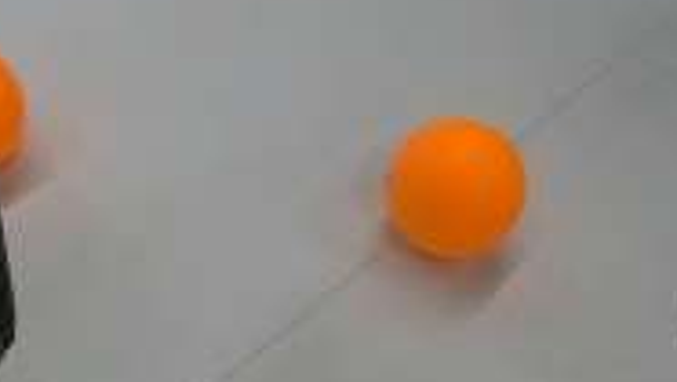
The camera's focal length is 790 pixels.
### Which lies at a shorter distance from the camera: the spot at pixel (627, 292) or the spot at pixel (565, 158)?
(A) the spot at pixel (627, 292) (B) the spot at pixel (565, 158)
A

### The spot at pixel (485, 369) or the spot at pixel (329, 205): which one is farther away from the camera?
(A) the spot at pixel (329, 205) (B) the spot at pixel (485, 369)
A

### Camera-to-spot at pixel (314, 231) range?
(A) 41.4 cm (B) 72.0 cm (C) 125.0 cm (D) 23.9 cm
D

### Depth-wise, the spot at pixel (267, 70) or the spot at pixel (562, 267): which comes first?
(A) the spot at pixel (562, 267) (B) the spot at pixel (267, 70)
A

